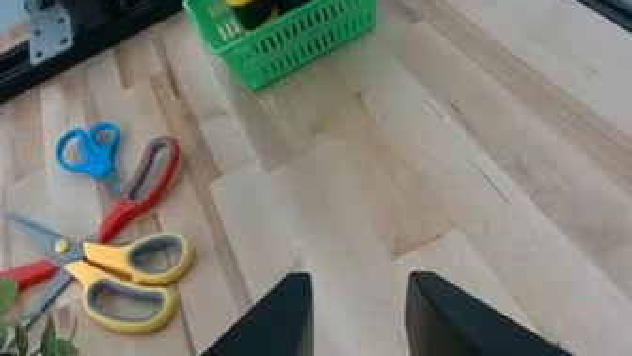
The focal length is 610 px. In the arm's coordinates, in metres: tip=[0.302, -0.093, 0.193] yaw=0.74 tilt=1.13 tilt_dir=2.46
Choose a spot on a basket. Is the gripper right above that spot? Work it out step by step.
Basket: pixel (307, 32)
Spot straight below the gripper: below the picture
Error right in the picture ≈ -0.066 m
Error up in the picture ≈ 0.374 m
Picture right, in the arm's axes = (cos(yaw), sin(yaw)) = (cos(0.74), sin(0.74)) = (0.738, 0.674)
Picture up, in the arm's axes = (-sin(yaw), cos(yaw)) = (-0.674, 0.738)
Move = error right × picture right + error up × picture up = -0.066 × (0.738, 0.674) + 0.374 × (-0.674, 0.738) = (-0.301, 0.232) m
New position = tip + move = (0.302, -0.093) + (-0.301, 0.232) = (0.001, 0.139) m
Distance to move = √((-0.301)² + 0.232²) = 0.380 m
Lined up (within 0.02 m)? 0.380 ≥ 0.02, so no
